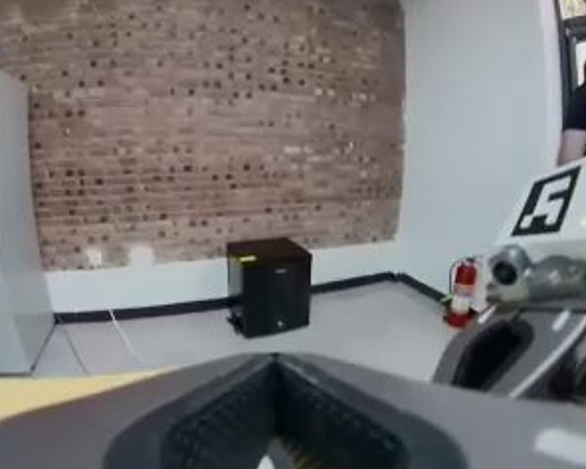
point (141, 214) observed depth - 169.7 centimeters
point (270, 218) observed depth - 203.9 centimeters
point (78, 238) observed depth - 156.9 centimeters
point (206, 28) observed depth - 154.6 centimeters
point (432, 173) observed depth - 213.0 centimeters
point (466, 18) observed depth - 159.1 centimeters
